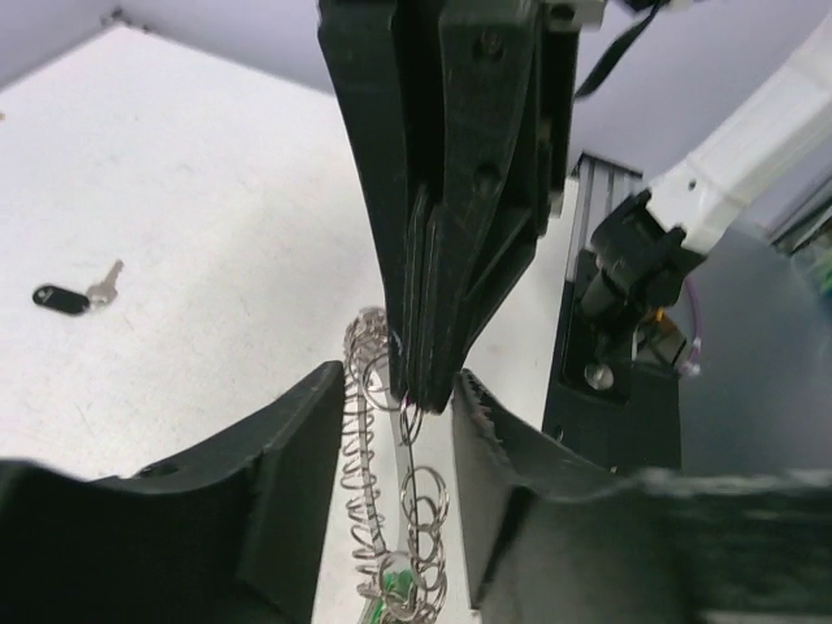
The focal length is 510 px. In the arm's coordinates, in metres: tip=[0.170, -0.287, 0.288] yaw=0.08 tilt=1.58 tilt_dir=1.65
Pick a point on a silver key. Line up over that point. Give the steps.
Silver key: at (102, 293)
Where the gripper would land: (339, 585)
Gap right in the picture ≈ -0.240 m
Gap up in the picture ≈ 0.226 m
Picture right, in the arm's axes = (cos(yaw), sin(yaw)) = (cos(0.08), sin(0.08)) = (0.997, 0.080)
Picture up, in the arm's axes = (-sin(yaw), cos(yaw)) = (-0.080, 0.997)
Move = gap right · picture right + gap up · picture up = -0.240 · (0.997, 0.080) + 0.226 · (-0.080, 0.997) = (-0.257, 0.206) m
Target = tip + move = (0.170, -0.287) + (-0.257, 0.206) = (-0.087, -0.081) m
Length of the move = √((-0.257)² + 0.206²) = 0.329 m
Lined up before the move (within 0.02 m)? 0.329 ≥ 0.02, so no
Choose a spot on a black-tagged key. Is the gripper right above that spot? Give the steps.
Black-tagged key: at (53, 298)
Where the gripper would land: (339, 585)
Gap right in the picture ≈ -0.274 m
Gap up in the picture ≈ 0.212 m
Picture right, in the arm's axes = (cos(yaw), sin(yaw)) = (cos(0.08), sin(0.08)) = (0.997, 0.080)
Picture up, in the arm's axes = (-sin(yaw), cos(yaw)) = (-0.080, 0.997)
Move = gap right · picture right + gap up · picture up = -0.274 · (0.997, 0.080) + 0.212 · (-0.080, 0.997) = (-0.290, 0.189) m
Target = tip + move = (0.170, -0.287) + (-0.290, 0.189) = (-0.120, -0.098) m
Length of the move = √((-0.290)² + 0.189²) = 0.346 m
Lined up (within 0.02 m)? 0.346 ≥ 0.02, so no
